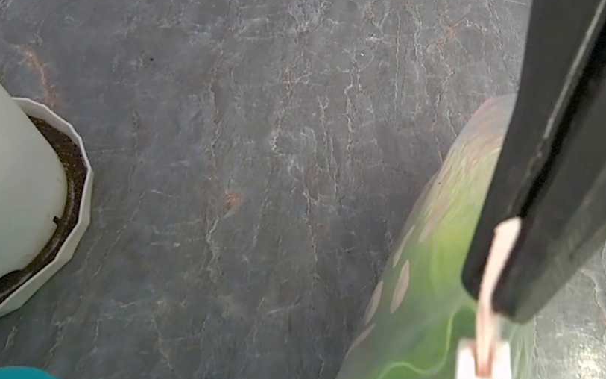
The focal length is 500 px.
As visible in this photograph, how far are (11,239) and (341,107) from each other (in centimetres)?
23.8

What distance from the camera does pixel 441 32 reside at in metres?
0.49

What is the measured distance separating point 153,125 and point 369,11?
0.22m

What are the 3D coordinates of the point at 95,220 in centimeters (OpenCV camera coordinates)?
(-13.9, 1.9, 43.6)

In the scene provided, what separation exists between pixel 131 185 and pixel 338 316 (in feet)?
0.61

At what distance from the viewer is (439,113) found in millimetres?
451

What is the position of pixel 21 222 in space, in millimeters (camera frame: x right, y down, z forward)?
(-166, 17, 395)

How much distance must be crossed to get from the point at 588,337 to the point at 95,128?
0.42 metres

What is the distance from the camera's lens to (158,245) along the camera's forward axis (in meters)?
0.42

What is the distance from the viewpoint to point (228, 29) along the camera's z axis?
502 millimetres

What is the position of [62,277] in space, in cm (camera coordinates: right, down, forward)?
(-15.3, 5.4, 42.3)

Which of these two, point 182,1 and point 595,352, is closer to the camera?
point 595,352

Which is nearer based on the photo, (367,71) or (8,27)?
(367,71)

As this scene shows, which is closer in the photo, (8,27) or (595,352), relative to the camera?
(595,352)

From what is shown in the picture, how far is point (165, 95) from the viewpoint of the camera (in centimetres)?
47.6

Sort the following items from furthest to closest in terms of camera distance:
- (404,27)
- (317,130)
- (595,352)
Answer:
(404,27) > (317,130) > (595,352)

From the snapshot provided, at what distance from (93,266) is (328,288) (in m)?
0.16

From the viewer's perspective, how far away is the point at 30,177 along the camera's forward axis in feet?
1.28

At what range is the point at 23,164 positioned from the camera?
38.0 cm

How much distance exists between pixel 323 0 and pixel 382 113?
0.14 metres

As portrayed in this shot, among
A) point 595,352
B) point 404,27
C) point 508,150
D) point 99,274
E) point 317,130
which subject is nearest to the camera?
point 508,150

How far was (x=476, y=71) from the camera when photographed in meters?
0.47

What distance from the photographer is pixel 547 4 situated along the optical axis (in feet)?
0.25
